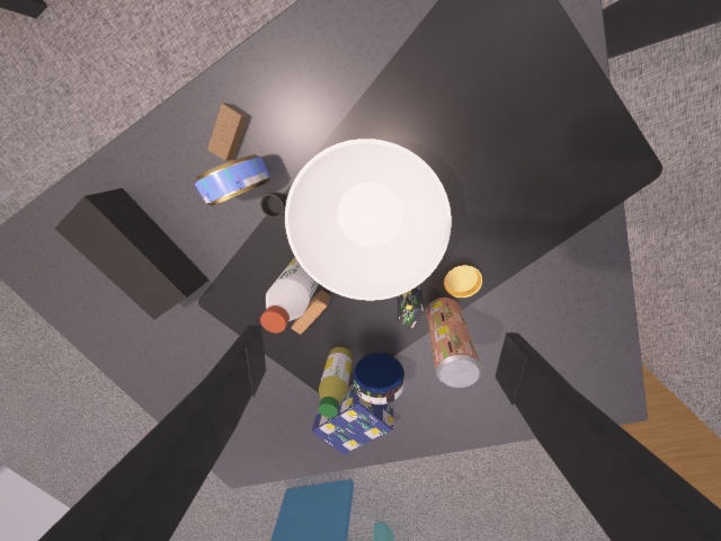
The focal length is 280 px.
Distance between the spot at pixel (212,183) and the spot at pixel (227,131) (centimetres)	8
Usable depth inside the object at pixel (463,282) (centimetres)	1
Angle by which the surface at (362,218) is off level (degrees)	0
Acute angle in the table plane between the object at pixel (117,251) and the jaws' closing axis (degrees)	55
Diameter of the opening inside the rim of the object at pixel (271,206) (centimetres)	3
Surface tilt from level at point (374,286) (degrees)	55
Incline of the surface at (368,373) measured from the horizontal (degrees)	90
